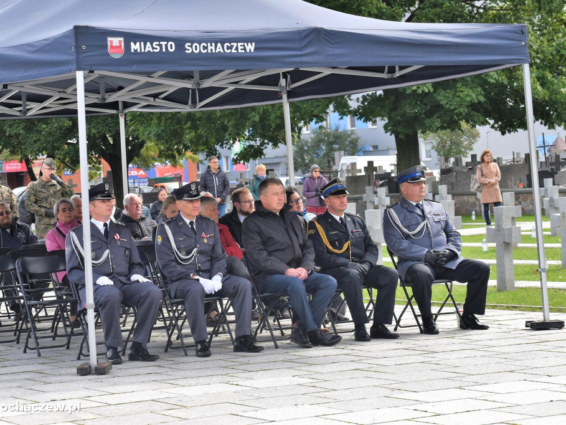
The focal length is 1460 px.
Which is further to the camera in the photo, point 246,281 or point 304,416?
point 246,281

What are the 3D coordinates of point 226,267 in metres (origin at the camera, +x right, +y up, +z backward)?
(-0.55, -0.54, -14.35)

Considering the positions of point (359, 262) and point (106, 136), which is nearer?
point (359, 262)

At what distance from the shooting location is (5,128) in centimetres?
4825

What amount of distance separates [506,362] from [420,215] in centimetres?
352

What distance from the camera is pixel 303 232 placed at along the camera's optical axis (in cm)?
1463

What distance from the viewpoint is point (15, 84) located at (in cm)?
1620

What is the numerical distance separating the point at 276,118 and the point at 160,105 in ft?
72.4

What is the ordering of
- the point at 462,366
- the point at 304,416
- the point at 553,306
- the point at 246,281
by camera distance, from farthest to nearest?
the point at 553,306 → the point at 246,281 → the point at 462,366 → the point at 304,416

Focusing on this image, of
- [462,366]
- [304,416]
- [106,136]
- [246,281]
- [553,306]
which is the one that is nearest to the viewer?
[304,416]

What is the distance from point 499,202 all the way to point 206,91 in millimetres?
16425

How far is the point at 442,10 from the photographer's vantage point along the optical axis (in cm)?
4097

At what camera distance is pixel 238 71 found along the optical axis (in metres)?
17.3

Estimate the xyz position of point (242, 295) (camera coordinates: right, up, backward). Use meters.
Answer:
(-0.38, -0.77, -13.57)

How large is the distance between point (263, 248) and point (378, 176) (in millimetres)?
42144

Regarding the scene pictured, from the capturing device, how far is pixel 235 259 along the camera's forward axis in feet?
46.9

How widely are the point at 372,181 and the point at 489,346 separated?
41.4m

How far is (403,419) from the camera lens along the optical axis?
28.2 feet

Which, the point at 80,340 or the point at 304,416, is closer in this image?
the point at 304,416

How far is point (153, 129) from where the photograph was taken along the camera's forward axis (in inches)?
1871

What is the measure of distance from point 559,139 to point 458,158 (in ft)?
46.9

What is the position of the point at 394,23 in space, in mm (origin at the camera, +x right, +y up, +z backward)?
(1087, 1837, -14218)

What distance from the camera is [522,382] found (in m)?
10.2
